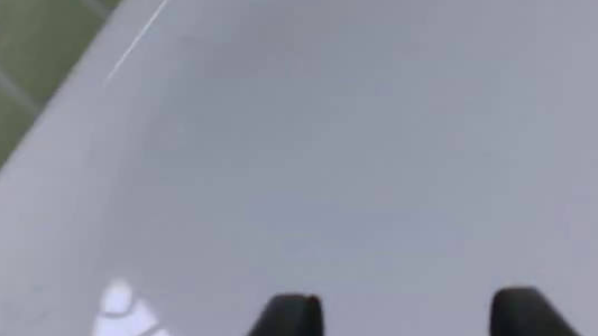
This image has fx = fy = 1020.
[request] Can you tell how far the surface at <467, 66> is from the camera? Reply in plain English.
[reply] The surface at <467, 66> is at a depth of 26.7 centimeters.
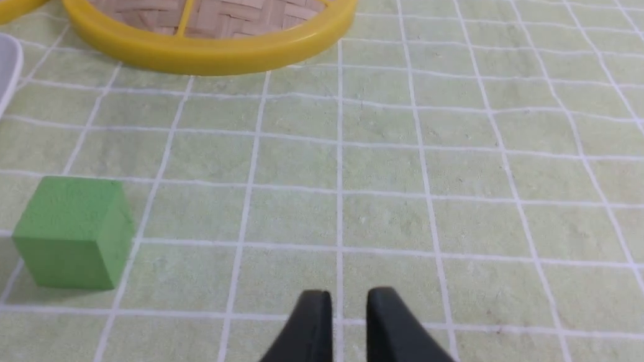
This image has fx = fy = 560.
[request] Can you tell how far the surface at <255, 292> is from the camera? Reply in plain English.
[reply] The surface at <255, 292> is at a depth of 25.5 centimeters.
